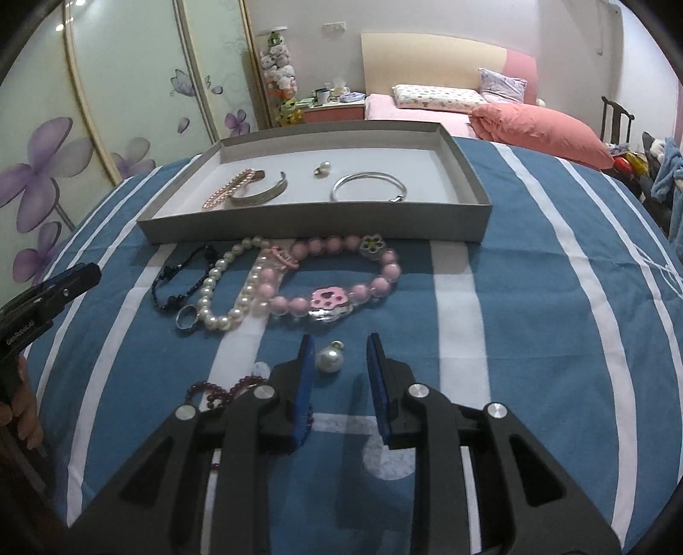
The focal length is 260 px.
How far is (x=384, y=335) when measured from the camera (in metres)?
0.144

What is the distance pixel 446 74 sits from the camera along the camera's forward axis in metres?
1.462

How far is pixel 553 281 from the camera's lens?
0.494 ft

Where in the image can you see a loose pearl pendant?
(329, 359)

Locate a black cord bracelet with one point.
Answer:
[179,278]

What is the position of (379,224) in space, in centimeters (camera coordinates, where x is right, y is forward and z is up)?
(2.8, 18.2, 3.8)

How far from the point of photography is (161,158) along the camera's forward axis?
968 millimetres

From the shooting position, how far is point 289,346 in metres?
0.146

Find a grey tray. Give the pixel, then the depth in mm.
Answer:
[316, 222], 188 mm

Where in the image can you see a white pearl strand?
(226,290)

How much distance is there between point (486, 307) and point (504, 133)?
1.093 m

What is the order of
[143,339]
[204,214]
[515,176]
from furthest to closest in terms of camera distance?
[515,176], [204,214], [143,339]

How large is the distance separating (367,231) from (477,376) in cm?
12.2

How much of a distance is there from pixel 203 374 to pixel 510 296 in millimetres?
203

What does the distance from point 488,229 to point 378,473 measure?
7.67 inches

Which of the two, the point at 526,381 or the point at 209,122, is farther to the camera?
the point at 209,122

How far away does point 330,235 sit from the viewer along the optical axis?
195 millimetres

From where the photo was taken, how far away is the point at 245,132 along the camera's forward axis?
65.70 inches

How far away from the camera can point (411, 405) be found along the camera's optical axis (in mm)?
72

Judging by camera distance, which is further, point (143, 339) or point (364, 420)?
point (143, 339)

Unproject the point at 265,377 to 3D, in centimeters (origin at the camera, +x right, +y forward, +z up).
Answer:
(-4.1, 13.5, -5.5)

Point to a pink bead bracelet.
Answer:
[337,278]

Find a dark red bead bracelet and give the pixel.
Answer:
(214, 391)
